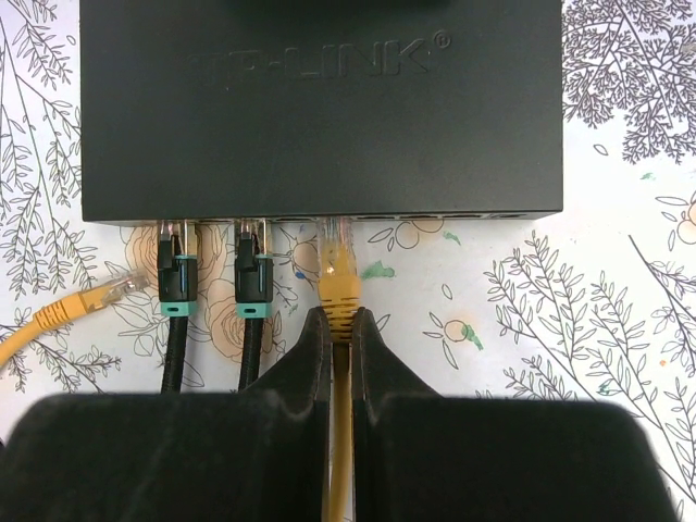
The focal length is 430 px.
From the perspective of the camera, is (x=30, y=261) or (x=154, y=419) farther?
(x=30, y=261)

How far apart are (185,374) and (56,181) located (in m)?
0.10

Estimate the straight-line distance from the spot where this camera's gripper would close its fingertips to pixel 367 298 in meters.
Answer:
0.01

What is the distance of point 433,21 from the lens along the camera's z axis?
0.426ft

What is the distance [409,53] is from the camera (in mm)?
131

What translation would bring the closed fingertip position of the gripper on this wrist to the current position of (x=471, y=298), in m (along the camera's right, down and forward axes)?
(0.046, -0.007, 0.007)

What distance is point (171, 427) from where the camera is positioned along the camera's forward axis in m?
0.03

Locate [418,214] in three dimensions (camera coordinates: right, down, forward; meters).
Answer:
(0.022, -0.016, 0.133)

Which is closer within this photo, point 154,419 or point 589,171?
point 154,419

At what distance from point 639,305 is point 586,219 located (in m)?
0.04

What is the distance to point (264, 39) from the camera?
13.7 centimetres

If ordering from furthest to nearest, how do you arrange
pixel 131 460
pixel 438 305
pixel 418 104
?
pixel 438 305
pixel 418 104
pixel 131 460

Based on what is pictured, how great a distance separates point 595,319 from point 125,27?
0.629 ft

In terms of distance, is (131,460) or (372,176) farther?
(372,176)

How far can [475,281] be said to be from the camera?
0.510ft

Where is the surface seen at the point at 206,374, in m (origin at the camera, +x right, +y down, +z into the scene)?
(-0.056, 0.043, 0.168)

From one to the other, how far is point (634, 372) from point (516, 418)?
14.8 centimetres

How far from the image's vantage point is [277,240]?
0.16 m

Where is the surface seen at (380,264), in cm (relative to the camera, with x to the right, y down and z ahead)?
(1.2, 0.0, 16.0)

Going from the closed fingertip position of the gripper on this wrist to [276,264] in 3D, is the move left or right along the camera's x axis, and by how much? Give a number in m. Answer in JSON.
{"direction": "left", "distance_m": 0.026}

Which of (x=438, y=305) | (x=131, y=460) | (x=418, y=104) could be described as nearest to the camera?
(x=131, y=460)

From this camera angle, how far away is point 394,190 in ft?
0.43

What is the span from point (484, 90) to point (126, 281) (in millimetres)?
150

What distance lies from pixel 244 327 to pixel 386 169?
0.248 feet

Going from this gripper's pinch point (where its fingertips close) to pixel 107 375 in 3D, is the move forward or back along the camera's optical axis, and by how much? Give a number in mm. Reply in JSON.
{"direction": "forward", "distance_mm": 24}

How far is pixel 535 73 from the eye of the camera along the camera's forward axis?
127 millimetres

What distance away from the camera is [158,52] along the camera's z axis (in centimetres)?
14.2
